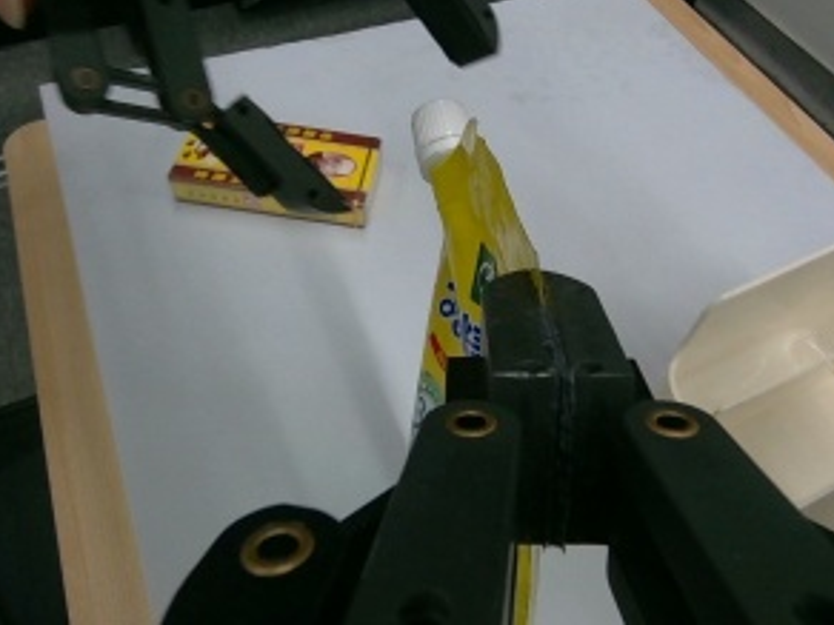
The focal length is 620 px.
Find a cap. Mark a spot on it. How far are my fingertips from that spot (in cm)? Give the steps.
Where the fingertips would meet: at (527, 318), depth ≈ 11.2 cm
Cap: at (441, 126), depth ≈ 19.5 cm
Forward = object depth − fingertip depth = 19.5 − 11.2 = 8.3 cm
Right of the fingertips ≈ -2.0 cm
Down from the fingertips ≈ -5.5 cm
Distance = √(forward² + right² + down²) = √(8.3² + (-2.0)² + (-5.5)²) = 10.2 cm
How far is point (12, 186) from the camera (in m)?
0.41
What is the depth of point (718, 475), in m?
0.06
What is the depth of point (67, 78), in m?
0.14
